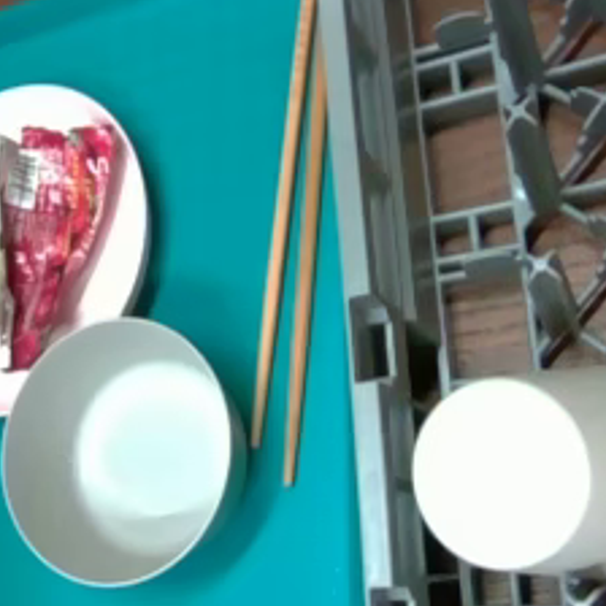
If the photo were rotated 360 degrees, which side would the bowl near (123, 450) end up on, left or right?
left
Which side of the frame should the arm head for if it wants to touch the bowl near (123, 450): left or right?
left
